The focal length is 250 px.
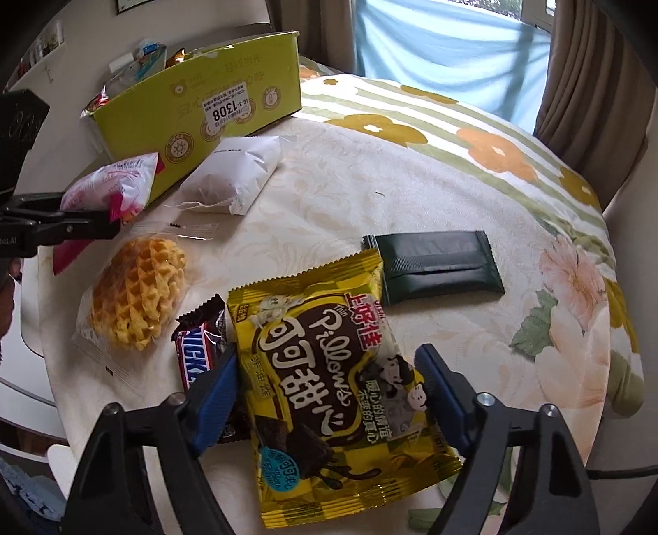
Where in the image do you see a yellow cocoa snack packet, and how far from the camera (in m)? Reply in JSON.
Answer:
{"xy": [325, 371], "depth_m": 0.090}

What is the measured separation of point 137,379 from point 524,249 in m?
0.304

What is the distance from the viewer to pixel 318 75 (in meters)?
0.997

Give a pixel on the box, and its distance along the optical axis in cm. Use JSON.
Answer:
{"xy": [165, 107], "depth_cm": 14.6}

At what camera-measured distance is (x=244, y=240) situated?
0.174 m

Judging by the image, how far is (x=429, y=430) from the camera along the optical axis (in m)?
0.079

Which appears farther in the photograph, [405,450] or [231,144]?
[231,144]

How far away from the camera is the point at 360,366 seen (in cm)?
8.9

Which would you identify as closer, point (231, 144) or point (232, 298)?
point (232, 298)

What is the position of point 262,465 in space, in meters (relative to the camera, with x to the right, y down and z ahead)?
(-0.026, 0.071, 0.077)

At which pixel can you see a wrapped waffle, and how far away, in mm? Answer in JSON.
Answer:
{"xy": [136, 296], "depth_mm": 124}

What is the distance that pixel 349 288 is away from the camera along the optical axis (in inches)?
4.32

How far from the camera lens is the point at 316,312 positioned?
3.98 inches

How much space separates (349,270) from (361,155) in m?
0.167

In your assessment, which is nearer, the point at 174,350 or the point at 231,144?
the point at 174,350

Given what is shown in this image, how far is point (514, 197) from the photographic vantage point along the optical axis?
48.5 centimetres

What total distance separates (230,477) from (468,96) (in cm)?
156.0

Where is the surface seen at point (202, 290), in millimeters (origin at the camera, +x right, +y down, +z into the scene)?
(-85, 6, 154)

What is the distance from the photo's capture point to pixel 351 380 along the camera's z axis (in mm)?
88

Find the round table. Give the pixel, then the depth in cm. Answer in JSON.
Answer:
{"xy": [411, 173], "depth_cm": 21.3}

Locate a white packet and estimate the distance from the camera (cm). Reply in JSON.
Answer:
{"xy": [235, 177], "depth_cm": 16.9}

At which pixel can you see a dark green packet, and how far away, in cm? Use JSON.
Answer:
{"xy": [436, 264], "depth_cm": 15.0}

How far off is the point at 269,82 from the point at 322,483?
342 mm
